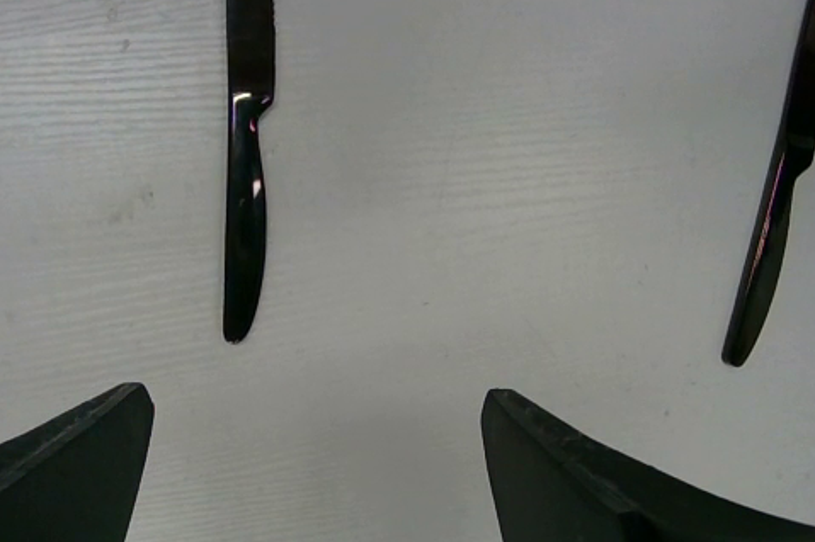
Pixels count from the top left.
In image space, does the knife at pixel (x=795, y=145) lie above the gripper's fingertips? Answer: yes
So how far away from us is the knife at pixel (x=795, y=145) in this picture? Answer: 12.4in
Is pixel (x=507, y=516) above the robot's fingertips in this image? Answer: no
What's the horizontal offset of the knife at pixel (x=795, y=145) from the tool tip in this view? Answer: right by 8.7in
